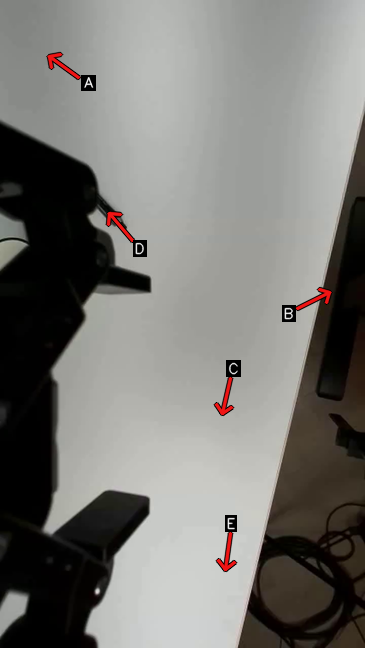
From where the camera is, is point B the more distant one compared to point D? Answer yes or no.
Yes.

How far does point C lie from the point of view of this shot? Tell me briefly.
I'd say 46.4 cm.

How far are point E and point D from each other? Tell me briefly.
Around 47.8 cm, point to point.

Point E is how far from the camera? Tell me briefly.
Roughly 46.3 cm from the viewpoint.

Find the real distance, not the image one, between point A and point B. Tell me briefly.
Straight line: 99.9 cm.

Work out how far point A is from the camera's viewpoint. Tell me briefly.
Estimated at 51.5 cm.

